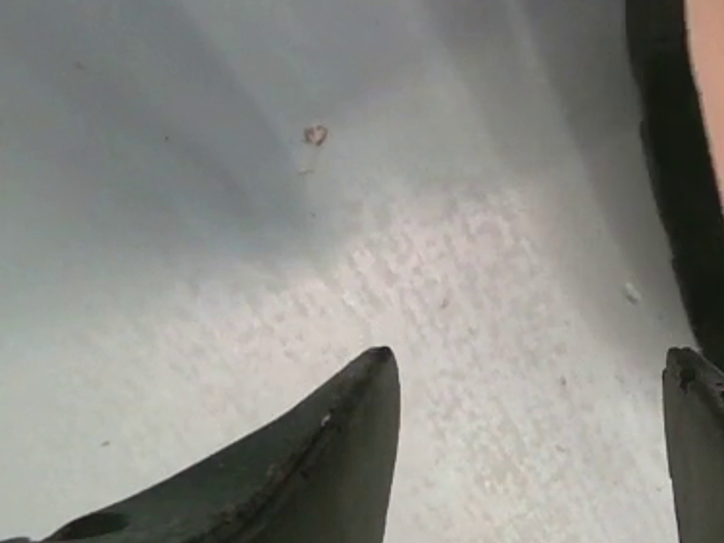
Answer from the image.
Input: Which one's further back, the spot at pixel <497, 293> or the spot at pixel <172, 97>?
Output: spot at pixel <497, 293>
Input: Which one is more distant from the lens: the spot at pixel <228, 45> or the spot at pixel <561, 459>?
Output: spot at pixel <561, 459>
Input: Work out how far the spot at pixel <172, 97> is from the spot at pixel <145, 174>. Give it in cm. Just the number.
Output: 1.5
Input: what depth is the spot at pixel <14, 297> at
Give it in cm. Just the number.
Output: 15.8
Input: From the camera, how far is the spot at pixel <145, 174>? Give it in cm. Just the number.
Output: 15.2
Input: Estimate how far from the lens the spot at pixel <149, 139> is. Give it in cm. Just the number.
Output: 15.0
